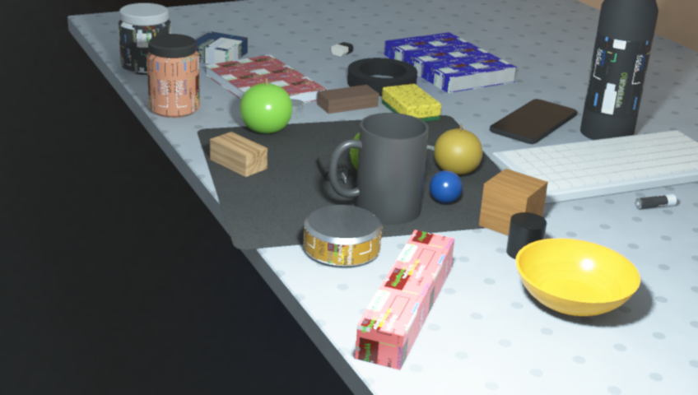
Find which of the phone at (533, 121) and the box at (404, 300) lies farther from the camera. phone
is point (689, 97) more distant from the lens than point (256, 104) yes
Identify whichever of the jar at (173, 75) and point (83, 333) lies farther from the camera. point (83, 333)
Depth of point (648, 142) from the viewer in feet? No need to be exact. 4
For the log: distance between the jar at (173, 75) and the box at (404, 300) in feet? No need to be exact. 2
